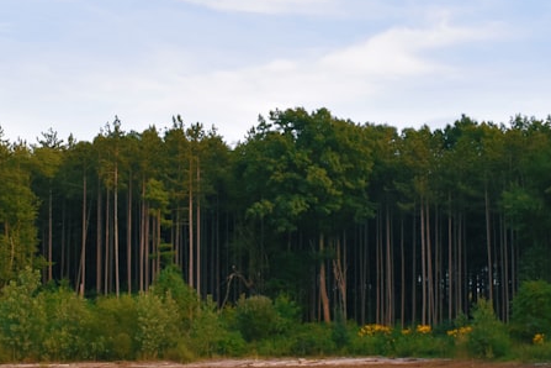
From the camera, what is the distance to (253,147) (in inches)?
3151

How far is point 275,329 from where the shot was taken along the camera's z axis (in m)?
68.4

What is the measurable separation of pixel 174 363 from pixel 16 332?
952 centimetres

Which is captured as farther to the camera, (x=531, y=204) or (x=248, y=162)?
(x=248, y=162)

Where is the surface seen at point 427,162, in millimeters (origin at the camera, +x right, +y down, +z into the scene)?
(11820, -1681, 75223)

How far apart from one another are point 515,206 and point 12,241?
3779 cm

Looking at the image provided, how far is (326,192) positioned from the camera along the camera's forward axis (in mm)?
75430

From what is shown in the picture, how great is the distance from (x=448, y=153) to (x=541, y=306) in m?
18.7

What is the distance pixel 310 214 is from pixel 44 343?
2381 cm

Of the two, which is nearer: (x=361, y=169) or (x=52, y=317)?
(x=52, y=317)

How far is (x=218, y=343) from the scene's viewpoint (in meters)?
66.0

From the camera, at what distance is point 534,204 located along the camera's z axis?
6736 cm

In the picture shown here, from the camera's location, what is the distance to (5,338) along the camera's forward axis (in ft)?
200

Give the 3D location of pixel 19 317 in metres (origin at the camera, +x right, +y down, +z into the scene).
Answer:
(-15.24, 8.03, 60.95)

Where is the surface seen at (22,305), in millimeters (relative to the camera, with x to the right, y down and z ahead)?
(-15009, 7287, 60888)

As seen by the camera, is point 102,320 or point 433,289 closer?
point 102,320

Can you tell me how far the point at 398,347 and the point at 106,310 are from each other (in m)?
19.2

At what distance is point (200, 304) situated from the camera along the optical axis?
217ft

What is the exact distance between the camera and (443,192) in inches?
2949

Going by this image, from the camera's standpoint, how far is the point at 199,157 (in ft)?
256

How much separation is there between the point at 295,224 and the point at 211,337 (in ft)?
47.2
